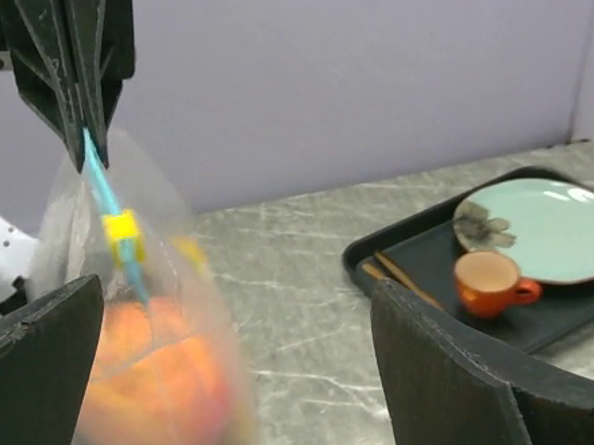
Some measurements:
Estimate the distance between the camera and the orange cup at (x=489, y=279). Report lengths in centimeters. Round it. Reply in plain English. The orange cup at (x=489, y=279) lies at roughly 55 centimetres from the camera.
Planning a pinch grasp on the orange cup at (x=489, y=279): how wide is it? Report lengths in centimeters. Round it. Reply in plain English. The width of the orange cup at (x=489, y=279) is 6 centimetres.
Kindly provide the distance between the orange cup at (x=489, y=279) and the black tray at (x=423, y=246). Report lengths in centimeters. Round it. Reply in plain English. The vector from the orange cup at (x=489, y=279) to the black tray at (x=423, y=246) has a length of 15 centimetres.
